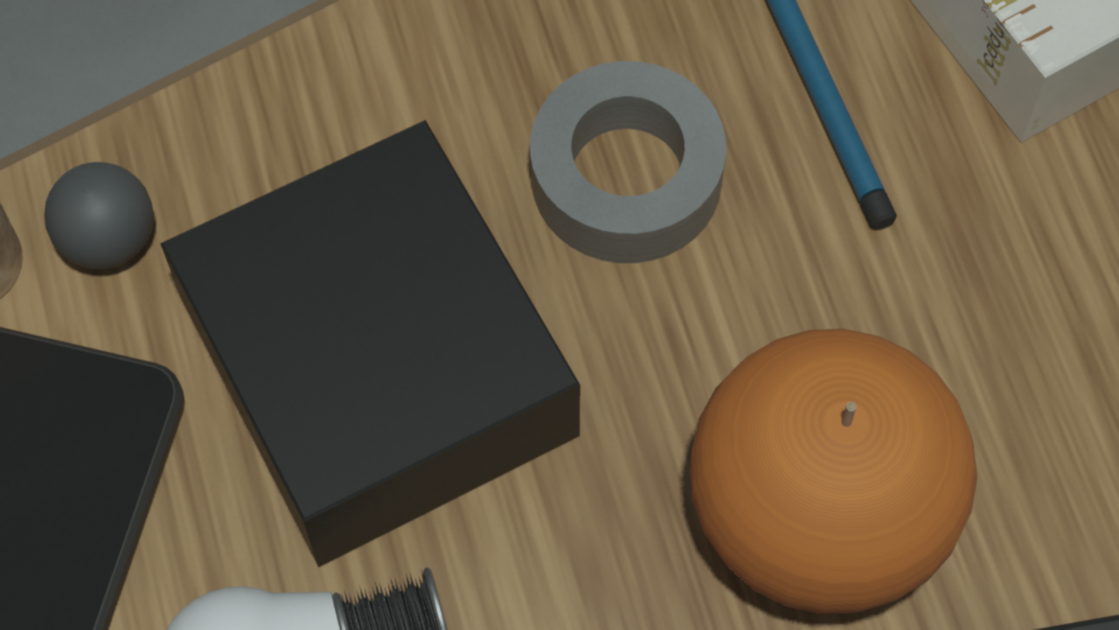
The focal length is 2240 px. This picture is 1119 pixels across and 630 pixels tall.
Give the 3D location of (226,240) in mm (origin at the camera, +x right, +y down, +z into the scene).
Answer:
(-89, -20, 598)

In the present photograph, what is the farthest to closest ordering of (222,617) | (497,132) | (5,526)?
(497,132)
(5,526)
(222,617)

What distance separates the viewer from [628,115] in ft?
2.12

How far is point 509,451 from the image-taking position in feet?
1.96

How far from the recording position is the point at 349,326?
1.927 ft

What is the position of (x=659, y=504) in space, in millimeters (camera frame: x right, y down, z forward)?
(27, 51, 607)

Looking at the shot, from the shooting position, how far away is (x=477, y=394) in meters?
0.58

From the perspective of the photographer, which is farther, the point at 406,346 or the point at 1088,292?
the point at 1088,292

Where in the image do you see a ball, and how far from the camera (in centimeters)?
(99, 215), 61.3 centimeters

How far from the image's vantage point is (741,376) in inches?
22.16

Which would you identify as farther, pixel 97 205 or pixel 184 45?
pixel 184 45

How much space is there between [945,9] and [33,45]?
26.8cm

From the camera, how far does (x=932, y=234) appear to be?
25.19 inches

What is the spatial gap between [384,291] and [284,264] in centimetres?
2.8

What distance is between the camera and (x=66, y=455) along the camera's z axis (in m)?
0.60

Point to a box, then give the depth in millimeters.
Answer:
[374, 340], 586 millimeters

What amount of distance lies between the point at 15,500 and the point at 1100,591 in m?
0.29

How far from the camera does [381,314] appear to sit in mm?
589

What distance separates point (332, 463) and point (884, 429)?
0.14 m
